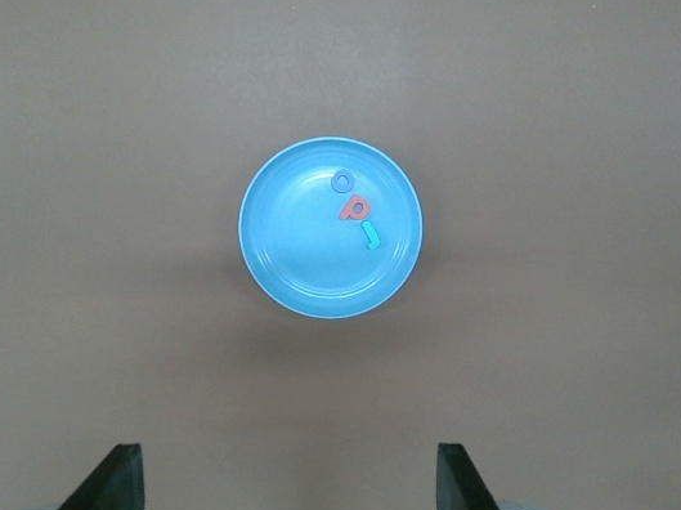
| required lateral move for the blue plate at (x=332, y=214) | Right. |
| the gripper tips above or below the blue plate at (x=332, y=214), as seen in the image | Below. |
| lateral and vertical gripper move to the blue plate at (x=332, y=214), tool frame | Right 0.020 metres, then up 0.084 metres. |
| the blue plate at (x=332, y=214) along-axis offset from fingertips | 0.396 metres. |
